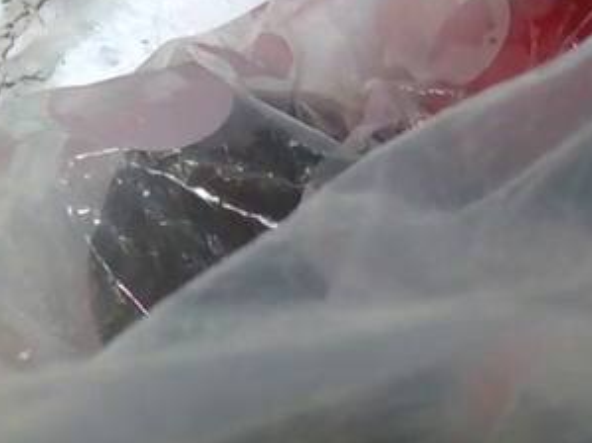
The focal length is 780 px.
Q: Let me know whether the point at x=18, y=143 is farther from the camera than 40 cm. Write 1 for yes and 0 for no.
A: 0
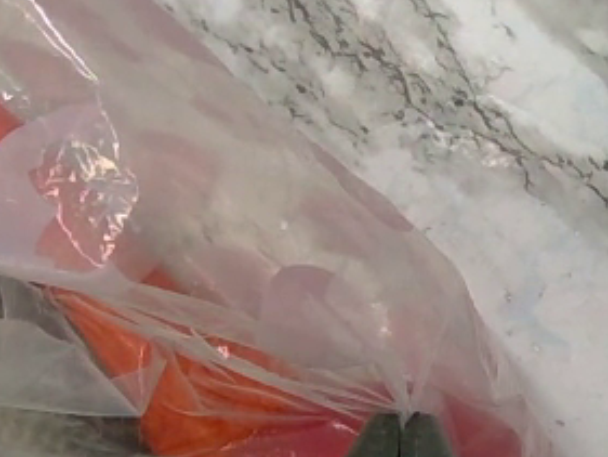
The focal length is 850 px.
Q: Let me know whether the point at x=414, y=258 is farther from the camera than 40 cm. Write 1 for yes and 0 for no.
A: 0
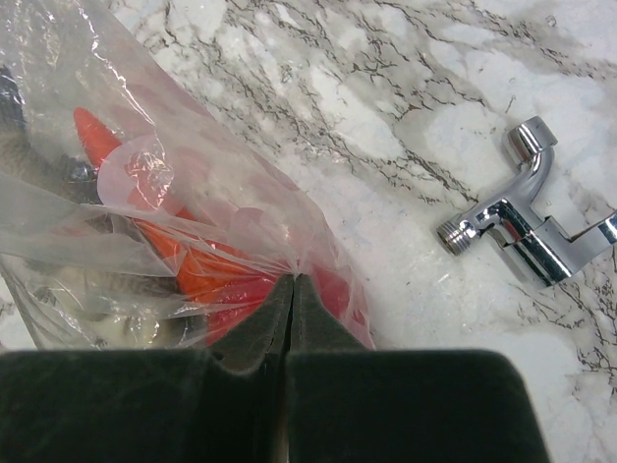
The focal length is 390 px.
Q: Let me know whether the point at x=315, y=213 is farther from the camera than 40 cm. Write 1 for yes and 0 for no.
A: 0
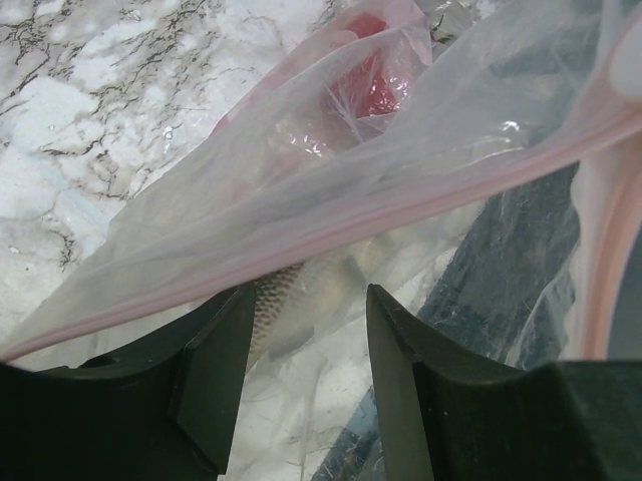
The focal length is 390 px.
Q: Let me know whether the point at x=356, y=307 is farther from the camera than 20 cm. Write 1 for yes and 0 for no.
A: 1
